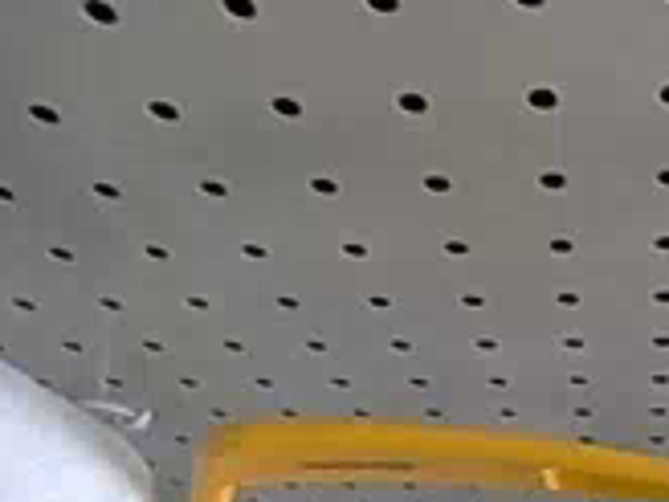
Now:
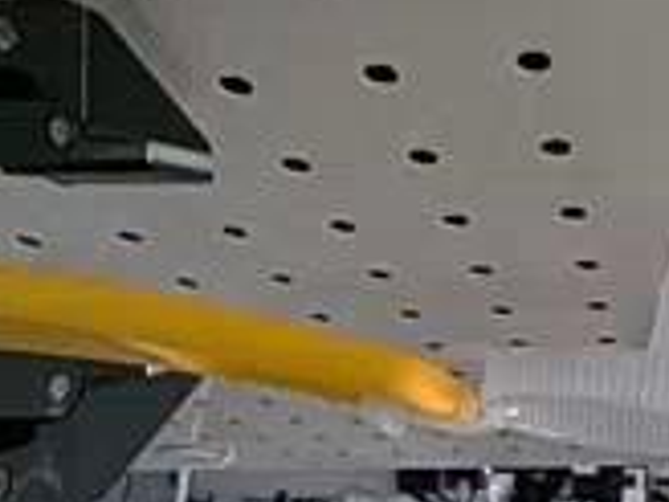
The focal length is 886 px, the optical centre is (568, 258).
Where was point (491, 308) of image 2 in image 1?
[574, 410]
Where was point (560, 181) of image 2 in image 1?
[660, 319]
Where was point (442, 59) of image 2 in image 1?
[606, 238]
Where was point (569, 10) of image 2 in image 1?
out of view
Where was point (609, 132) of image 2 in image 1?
out of view
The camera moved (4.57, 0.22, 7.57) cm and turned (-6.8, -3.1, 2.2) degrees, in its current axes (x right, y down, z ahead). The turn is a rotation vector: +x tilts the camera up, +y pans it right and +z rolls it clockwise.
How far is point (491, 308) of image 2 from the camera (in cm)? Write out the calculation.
Same point in image 1: (574, 410)
Lens distortion: small
With the camera's turn undone = (574, 410) rotated by (6.8, 3.1, -2.2) degrees = (625, 302)
Shift in x = 625 - 491 = 134 px
Pixels from centre = 625 - 568 = 57 px
Depth = (focal length · move right - pixels from centre · move ahead) / shift = (886 · 4.57 - 57 · 7.57) / 134 = (4049.02 - 431.49) / 134 = 3617.53 / 134 = 27.0 cm
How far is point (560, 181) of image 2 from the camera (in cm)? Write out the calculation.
Same point in image 1: (660, 319)
Lens distortion: small
With the camera's turn undone = (660, 319) rotated by (6.8, 3.1, -2.2) degrees = (709, 209)
Shift in x = 709 - 560 = 149 px
Pixels from centre = 709 - 568 = 141 px
Depth = (focal length · move right - pixels from centre · move ahead) / shift = (886 · 4.57 - 141 · 7.57) / 149 = (4049.02 - 1067.37) / 149 = 2981.65 / 149 = 20.0 cm
